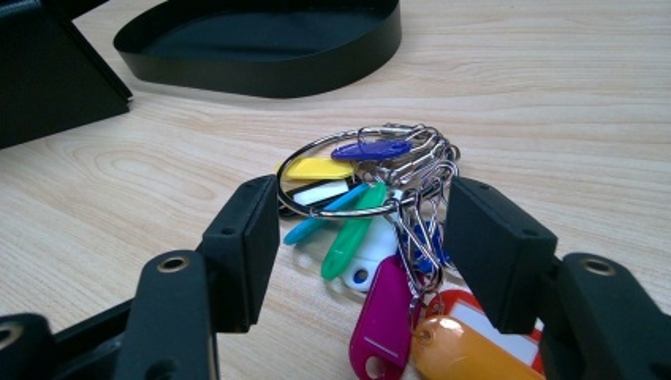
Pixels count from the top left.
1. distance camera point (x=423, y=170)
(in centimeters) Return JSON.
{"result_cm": 15.4}
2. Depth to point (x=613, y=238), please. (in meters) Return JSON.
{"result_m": 0.136}
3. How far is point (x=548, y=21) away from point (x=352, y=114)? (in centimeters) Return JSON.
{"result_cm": 16.9}
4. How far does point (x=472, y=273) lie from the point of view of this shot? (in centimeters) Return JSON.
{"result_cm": 8.7}
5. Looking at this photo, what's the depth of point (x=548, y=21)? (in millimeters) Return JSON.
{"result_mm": 254}
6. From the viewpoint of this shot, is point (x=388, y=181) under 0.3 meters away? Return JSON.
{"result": true}
